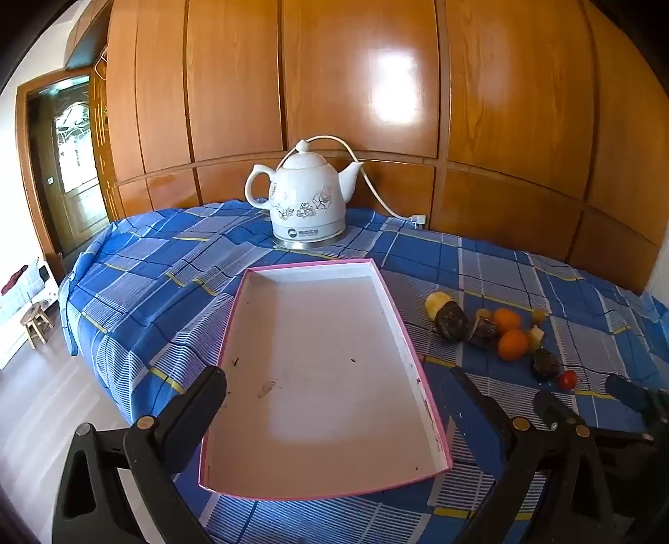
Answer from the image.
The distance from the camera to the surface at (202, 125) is 61.4 centimeters.
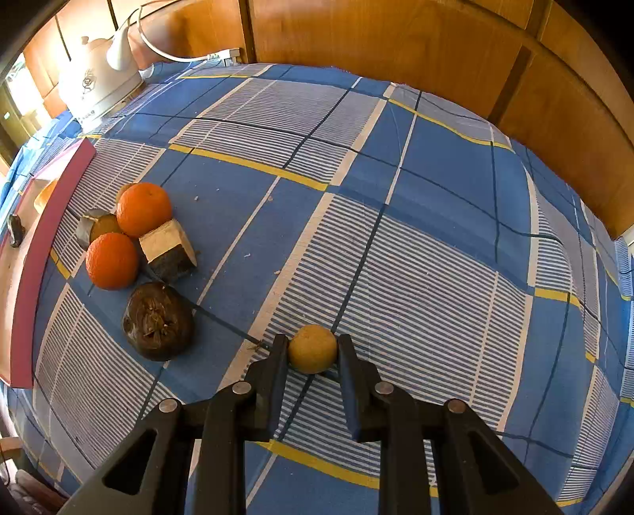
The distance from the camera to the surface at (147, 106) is 22.2 centimeters.
